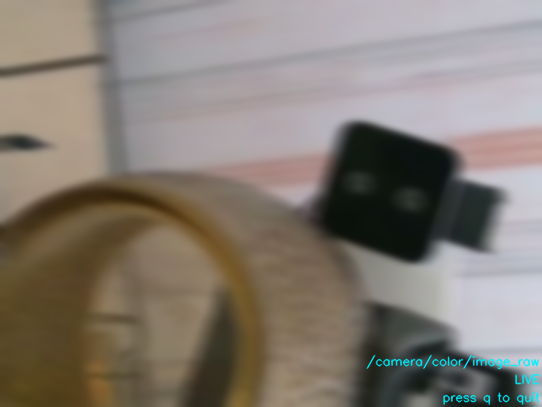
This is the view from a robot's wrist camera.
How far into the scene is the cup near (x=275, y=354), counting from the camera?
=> 10.0 cm
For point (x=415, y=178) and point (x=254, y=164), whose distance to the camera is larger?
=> Point (x=254, y=164)
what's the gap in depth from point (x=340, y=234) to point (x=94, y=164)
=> 44.1 cm
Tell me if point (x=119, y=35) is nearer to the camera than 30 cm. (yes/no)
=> No
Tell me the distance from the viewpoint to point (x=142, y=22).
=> 77.0 cm
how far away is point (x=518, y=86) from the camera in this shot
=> 68.5 cm
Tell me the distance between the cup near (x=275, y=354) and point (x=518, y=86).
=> 64.6 cm
